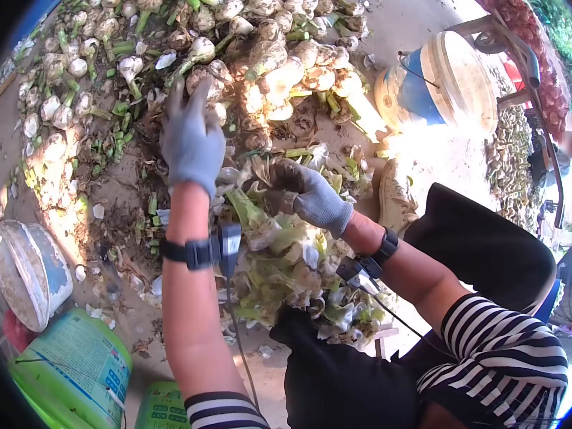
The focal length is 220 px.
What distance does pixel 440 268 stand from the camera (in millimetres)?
252

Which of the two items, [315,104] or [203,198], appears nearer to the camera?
[203,198]

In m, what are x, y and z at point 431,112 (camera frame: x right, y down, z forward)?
(0.302, -0.214, 0.348)

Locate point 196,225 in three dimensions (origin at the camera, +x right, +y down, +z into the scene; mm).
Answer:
(-100, 12, 230)

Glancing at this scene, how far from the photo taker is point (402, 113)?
0.427m

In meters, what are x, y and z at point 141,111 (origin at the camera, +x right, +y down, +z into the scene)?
(-0.300, -0.204, 0.340)

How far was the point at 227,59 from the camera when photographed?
32.6 centimetres

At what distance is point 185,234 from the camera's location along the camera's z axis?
0.731 feet

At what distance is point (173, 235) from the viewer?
0.224 meters

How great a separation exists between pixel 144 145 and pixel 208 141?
25.5 cm

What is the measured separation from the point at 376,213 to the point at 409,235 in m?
0.104

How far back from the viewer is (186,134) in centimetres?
22.0

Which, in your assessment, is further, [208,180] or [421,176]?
[421,176]

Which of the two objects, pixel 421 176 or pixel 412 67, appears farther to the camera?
pixel 421 176

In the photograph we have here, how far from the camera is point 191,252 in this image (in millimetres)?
225

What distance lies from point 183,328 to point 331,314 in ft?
1.040

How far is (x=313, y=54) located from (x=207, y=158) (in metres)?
0.293

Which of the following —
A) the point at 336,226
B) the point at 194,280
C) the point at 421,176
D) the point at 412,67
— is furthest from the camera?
the point at 421,176

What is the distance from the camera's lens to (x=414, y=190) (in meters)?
0.535

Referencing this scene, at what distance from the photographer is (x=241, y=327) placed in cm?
47.5

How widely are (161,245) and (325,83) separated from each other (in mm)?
381

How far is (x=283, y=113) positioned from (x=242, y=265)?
0.290 meters

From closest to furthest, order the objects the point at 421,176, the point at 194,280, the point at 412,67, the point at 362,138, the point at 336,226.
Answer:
the point at 194,280
the point at 336,226
the point at 412,67
the point at 362,138
the point at 421,176
